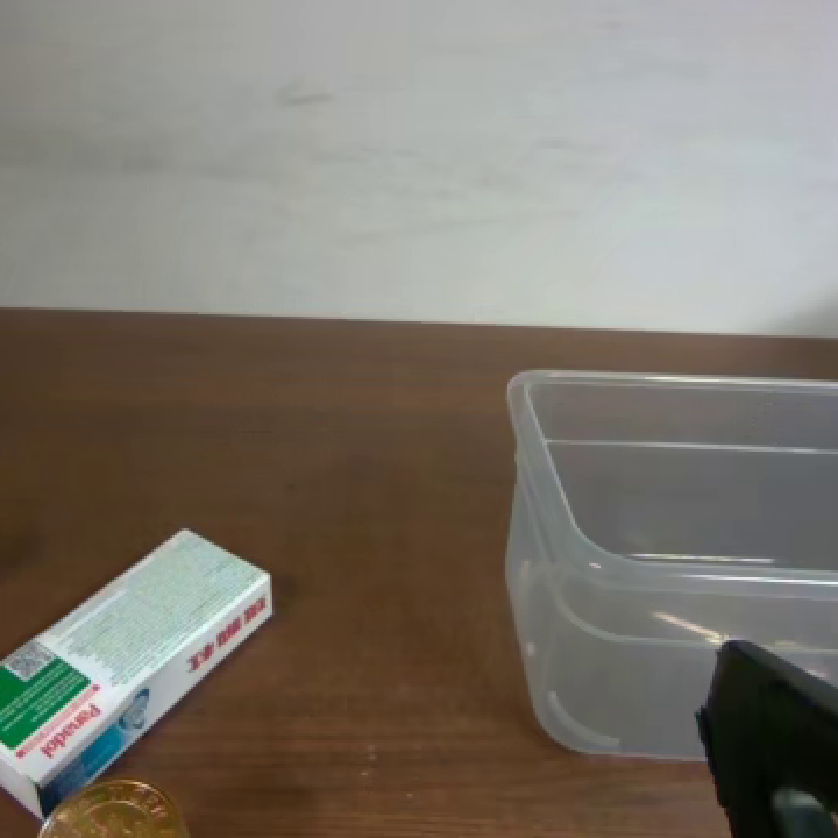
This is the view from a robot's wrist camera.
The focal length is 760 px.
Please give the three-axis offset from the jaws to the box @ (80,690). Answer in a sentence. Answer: The end effector reaches the box @ (80,690) with its fingertips after moving 9.5 cm to the left, 13.1 cm down and 12.7 cm forward.
